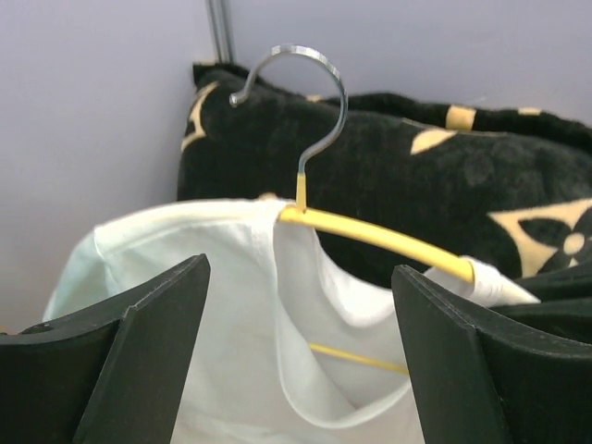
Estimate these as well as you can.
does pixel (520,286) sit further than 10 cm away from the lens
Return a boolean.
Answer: true
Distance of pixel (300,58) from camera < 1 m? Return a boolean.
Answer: true
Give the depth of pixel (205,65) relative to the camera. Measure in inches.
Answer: Estimated at 25.6 in.
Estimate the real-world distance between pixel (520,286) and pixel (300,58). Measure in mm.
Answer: I get 546 mm.
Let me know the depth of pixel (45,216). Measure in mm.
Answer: Estimated at 541 mm.
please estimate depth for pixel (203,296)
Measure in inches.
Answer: Looks like 5.7 in.
